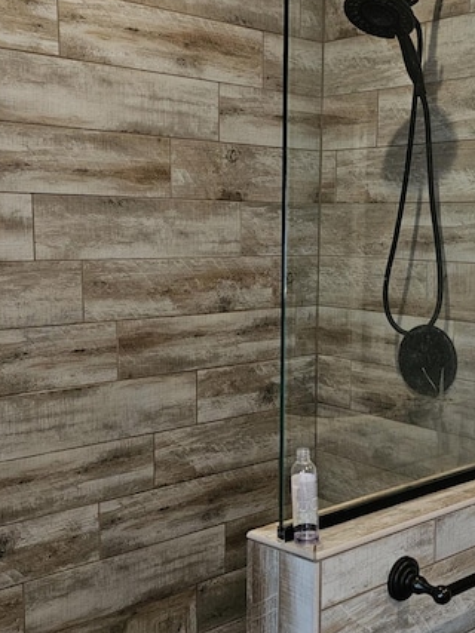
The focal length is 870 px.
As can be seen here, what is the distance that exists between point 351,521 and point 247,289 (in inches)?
46.2

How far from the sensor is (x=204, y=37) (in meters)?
2.27

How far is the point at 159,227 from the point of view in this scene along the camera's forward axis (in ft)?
7.25

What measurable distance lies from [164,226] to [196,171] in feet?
0.58

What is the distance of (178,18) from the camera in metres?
2.21

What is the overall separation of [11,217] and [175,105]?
53cm

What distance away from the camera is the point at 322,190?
128 centimetres

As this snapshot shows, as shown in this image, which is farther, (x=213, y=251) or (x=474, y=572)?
(x=213, y=251)

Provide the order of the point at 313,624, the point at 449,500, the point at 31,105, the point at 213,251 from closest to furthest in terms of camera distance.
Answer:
the point at 313,624
the point at 449,500
the point at 31,105
the point at 213,251

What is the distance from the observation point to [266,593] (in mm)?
1259

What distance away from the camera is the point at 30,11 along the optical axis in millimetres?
1956

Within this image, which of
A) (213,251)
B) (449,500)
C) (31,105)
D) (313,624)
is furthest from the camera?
(213,251)

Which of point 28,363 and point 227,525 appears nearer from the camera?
point 28,363

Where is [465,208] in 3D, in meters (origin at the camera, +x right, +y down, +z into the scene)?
(0.40, -0.19, 1.53)

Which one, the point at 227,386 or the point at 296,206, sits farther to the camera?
the point at 227,386

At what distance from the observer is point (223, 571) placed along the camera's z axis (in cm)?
244

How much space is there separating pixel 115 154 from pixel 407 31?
93 cm

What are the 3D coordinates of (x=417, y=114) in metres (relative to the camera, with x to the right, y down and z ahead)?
(0.29, -0.33, 1.41)

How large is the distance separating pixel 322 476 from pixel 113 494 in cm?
101

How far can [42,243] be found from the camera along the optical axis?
79.1 inches

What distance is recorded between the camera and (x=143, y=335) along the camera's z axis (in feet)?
7.25

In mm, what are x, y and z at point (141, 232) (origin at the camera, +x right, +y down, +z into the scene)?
(-233, -207, 2178)

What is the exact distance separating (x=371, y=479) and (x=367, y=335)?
23 cm
